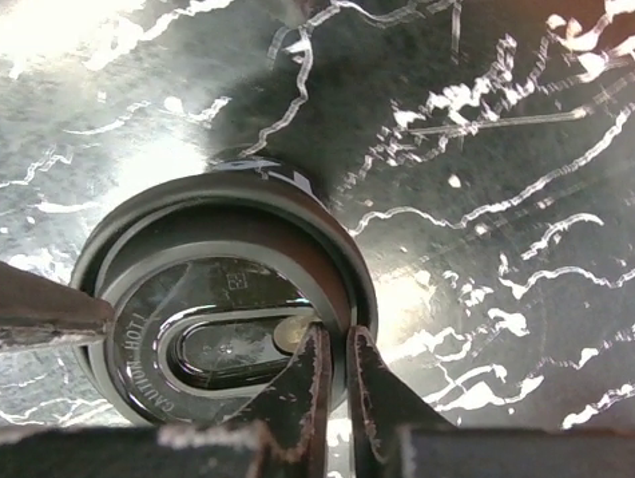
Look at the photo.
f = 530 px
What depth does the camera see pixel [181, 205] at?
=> The camera is 5.5 in from pixel [181, 205].
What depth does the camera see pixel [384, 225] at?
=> The camera is 9.6 in from pixel [384, 225].
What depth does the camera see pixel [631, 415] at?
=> The camera is 11.1 in from pixel [631, 415].
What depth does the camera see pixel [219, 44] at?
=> The camera is 8.6 in from pixel [219, 44].
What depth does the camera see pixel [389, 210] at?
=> The camera is 9.5 in from pixel [389, 210].
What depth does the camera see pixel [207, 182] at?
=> The camera is 5.5 in from pixel [207, 182].
